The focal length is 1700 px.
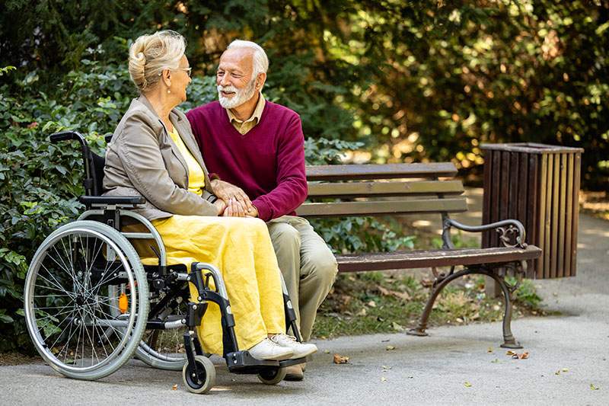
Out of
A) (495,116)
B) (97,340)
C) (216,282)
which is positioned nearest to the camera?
(216,282)

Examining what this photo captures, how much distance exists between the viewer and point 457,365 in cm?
862

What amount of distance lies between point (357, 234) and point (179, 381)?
4.89 metres

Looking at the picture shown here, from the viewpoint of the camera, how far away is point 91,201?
7.30 meters

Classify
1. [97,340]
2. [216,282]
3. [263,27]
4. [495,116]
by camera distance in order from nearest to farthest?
[216,282], [97,340], [263,27], [495,116]

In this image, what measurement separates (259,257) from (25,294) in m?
1.09

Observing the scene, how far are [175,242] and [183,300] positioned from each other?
0.30 m

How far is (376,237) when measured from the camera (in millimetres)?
11569

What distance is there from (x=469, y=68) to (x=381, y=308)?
10115mm

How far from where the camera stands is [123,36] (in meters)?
12.0

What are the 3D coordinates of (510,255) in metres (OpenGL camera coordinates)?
(1.16, -0.30, -9.60)

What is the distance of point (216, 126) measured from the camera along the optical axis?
27.5 feet

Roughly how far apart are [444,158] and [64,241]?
13.2m

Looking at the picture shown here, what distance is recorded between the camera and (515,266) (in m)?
9.90

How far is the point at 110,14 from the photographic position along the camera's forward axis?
1155 cm

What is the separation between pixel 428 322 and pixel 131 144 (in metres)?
3.79

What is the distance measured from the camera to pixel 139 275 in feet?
22.8

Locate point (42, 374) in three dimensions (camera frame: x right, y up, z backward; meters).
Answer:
(-1.18, -0.77, -7.62)

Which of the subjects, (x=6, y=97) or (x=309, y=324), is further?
(x=6, y=97)

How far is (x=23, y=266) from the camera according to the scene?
8.03 metres

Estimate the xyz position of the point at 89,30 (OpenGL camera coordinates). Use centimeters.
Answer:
(-144, 116, -1137)

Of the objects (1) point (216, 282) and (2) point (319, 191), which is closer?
(1) point (216, 282)
